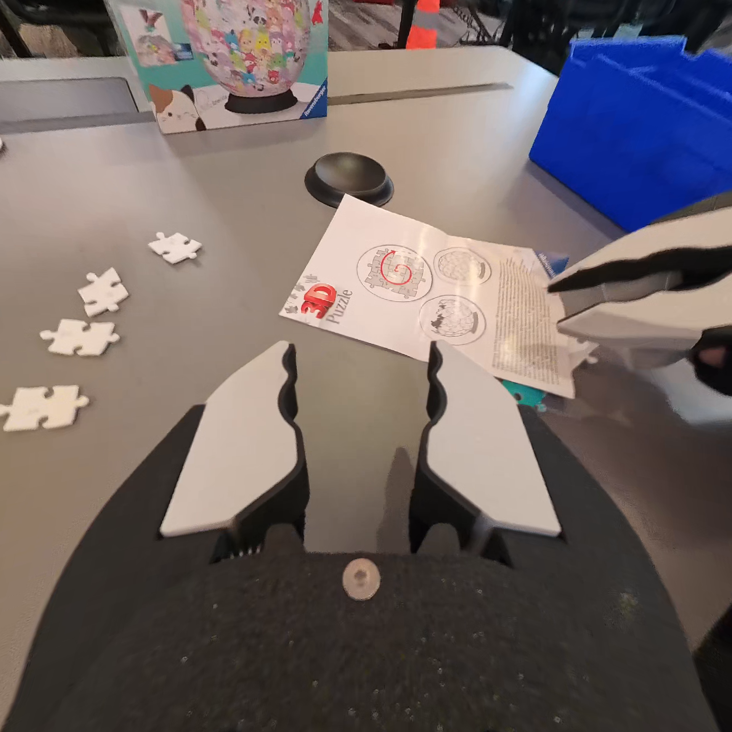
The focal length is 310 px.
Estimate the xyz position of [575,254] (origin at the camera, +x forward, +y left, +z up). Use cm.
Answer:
(30.1, -20.5, 10.9)

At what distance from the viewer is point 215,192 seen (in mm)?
284

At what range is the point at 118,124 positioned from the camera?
0.322m

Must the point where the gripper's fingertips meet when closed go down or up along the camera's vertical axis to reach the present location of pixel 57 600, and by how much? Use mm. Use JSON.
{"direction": "down", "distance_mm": 48}

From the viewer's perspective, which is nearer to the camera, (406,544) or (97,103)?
(406,544)

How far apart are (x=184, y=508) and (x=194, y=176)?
1.099 ft

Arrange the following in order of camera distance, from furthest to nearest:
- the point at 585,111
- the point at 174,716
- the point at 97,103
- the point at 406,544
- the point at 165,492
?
the point at 97,103
the point at 585,111
the point at 406,544
the point at 165,492
the point at 174,716

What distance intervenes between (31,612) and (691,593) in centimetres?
31.4

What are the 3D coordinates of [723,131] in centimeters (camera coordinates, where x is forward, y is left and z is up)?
(24.2, -28.1, 18.4)

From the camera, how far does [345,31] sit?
2.593 metres

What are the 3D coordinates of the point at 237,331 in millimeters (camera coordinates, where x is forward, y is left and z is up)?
(211, 89, 23)

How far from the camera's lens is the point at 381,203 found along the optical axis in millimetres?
302

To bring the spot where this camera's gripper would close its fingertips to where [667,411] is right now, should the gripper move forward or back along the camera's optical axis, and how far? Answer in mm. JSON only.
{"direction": "forward", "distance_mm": 77}

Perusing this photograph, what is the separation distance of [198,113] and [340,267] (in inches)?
9.82

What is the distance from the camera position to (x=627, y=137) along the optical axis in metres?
0.296

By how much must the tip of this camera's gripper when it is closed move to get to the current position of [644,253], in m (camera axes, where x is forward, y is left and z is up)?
(0.022, -0.151, 0.051)

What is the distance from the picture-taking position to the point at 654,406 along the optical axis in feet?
0.722

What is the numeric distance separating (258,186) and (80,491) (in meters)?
0.279

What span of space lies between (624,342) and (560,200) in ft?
0.901

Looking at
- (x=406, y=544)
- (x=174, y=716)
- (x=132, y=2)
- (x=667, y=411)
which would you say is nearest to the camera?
(x=174, y=716)

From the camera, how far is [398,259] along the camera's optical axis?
26.6cm

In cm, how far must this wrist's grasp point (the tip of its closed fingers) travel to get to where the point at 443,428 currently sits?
7.0

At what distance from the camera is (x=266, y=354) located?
4.44 inches

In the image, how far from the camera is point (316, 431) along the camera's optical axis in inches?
7.18

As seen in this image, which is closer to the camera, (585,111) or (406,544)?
(406,544)

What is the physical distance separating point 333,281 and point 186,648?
0.750ft
